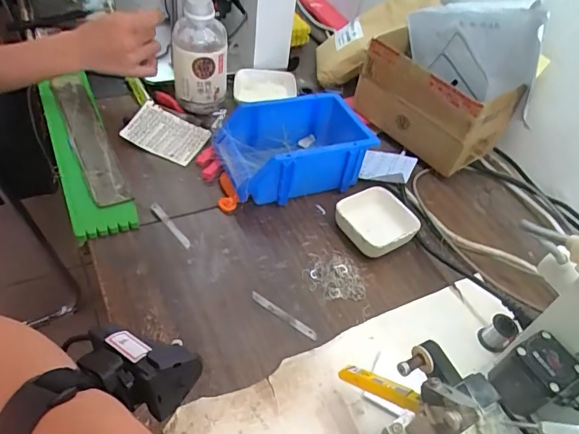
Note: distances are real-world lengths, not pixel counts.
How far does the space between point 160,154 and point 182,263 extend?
0.19 metres

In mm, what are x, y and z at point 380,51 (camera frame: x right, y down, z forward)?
(133, -241, 670)

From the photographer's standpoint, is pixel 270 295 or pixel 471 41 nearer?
pixel 270 295

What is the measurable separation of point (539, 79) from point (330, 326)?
17.24 inches

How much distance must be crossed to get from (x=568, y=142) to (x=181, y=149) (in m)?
0.52

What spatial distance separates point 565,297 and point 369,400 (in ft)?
0.62

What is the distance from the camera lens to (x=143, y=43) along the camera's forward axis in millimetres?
665

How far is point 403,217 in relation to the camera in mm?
585

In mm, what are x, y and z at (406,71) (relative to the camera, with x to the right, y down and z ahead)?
(164, -205, 646)

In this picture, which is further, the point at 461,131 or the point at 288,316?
the point at 461,131

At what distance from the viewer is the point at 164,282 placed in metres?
0.48

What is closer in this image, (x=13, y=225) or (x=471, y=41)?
(x=471, y=41)

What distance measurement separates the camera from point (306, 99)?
651 millimetres

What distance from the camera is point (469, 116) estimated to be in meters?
0.59

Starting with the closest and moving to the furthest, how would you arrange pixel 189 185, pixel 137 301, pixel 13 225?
pixel 137 301 → pixel 189 185 → pixel 13 225

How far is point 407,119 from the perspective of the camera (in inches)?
27.33

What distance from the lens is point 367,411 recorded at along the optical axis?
414 millimetres

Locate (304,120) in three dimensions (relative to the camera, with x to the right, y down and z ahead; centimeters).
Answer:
(2.2, -14.0, 66.7)

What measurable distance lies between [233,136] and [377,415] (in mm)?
384

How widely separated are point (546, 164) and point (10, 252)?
4.504 feet

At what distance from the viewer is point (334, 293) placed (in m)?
0.51

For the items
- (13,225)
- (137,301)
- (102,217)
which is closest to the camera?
(137,301)

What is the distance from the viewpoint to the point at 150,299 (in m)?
0.47
